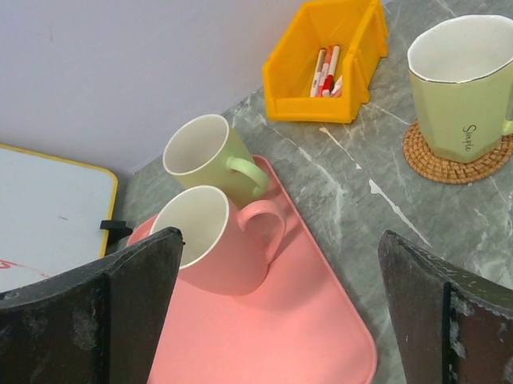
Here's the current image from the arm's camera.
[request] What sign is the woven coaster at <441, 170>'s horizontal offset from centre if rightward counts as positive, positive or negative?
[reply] Positive
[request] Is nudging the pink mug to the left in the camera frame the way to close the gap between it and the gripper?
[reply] No
